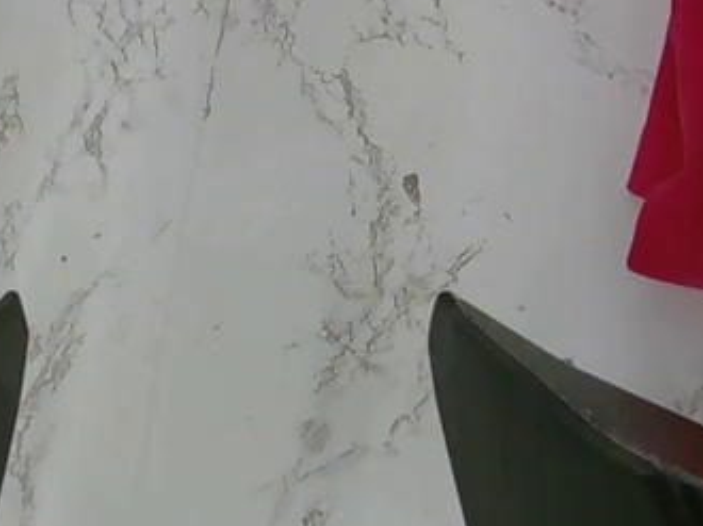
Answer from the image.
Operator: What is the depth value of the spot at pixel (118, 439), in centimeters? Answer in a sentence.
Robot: I'd estimate 36.0 centimetres.
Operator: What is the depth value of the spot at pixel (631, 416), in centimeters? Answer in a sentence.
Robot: I'd estimate 9.9 centimetres.
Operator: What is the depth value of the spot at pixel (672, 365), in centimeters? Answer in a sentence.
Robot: I'd estimate 28.6 centimetres.
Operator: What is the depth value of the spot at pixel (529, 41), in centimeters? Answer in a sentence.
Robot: I'd estimate 34.8 centimetres.
